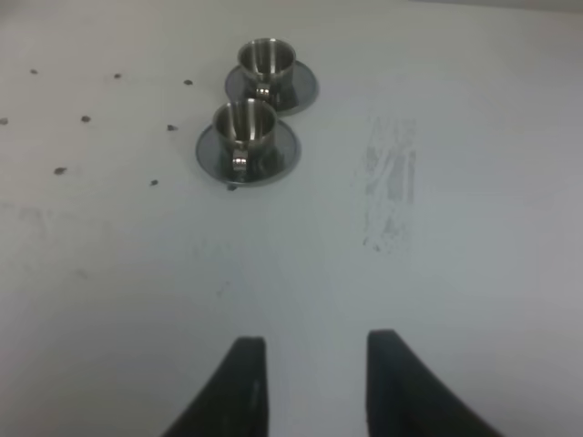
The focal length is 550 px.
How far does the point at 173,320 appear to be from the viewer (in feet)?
1.32

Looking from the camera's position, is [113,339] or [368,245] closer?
[113,339]

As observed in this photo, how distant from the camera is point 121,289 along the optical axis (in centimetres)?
41.7

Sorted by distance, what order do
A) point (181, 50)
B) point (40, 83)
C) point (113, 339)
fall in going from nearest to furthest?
point (113, 339)
point (40, 83)
point (181, 50)

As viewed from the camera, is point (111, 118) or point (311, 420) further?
point (111, 118)

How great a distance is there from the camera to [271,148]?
0.48 meters

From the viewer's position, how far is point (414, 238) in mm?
453

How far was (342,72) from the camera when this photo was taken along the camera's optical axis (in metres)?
0.59

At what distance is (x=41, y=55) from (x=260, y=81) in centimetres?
26.5

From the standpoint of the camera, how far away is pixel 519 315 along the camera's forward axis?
0.41 metres

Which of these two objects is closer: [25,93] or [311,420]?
[311,420]

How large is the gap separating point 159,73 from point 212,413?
1.819 ft

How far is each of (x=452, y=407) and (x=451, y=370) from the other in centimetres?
31.5

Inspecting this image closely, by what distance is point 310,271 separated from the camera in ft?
1.41

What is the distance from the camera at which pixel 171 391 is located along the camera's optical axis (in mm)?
367

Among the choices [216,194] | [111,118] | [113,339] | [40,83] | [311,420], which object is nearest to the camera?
[311,420]

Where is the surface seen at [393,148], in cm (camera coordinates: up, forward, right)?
(7.0, 52.0, 9.9)

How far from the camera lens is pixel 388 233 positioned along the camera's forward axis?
0.46 m

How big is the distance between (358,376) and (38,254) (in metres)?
0.27

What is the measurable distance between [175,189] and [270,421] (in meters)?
0.22

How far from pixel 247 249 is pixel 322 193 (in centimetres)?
8.9

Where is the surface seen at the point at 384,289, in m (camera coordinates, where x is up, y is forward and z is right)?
(-0.052, 0.420, 0.073)

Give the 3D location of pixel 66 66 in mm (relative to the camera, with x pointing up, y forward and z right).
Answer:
(169, 598, -240)
